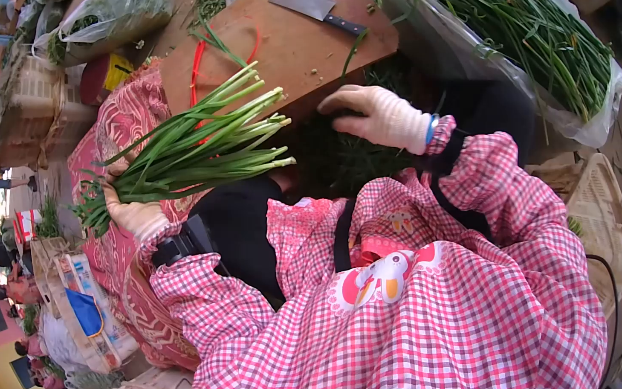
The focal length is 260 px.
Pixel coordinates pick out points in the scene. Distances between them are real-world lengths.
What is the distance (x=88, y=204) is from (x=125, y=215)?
129 millimetres

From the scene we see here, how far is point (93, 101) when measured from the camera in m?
0.948

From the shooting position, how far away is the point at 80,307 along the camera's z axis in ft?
2.652

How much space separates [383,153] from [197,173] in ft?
1.567

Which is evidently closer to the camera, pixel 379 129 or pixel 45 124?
pixel 379 129

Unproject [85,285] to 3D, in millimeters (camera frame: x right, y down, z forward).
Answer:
(-1161, 478, 922)

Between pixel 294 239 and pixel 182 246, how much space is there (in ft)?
0.655

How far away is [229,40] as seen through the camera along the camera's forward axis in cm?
57.2

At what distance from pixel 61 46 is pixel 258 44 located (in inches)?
45.19

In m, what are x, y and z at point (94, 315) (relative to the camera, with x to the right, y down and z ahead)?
(-1.055, 0.607, 0.859)

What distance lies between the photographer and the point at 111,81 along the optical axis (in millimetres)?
960

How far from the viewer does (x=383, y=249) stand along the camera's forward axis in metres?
0.377

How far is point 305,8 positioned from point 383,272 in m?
0.573

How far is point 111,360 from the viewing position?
32.01 inches

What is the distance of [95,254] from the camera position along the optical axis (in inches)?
37.06

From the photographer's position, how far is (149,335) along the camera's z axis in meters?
0.572

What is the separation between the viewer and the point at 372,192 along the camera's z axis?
0.531 m

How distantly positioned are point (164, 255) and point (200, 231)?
2.66 inches

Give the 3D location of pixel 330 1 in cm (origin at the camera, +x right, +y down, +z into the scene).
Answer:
(6.2, -44.3, 48.4)
